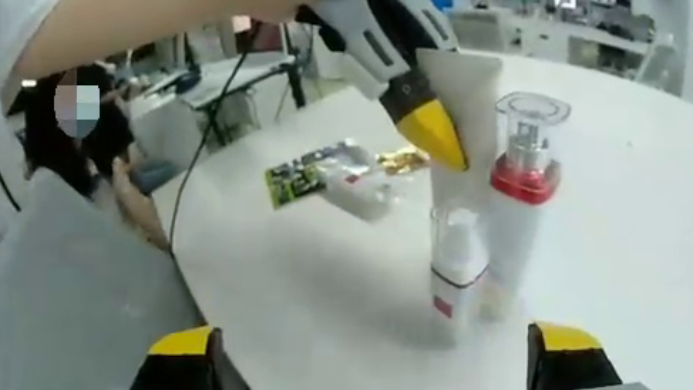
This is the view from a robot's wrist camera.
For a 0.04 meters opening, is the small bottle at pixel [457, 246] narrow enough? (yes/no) Yes
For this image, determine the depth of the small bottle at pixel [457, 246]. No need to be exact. 0.15 meters
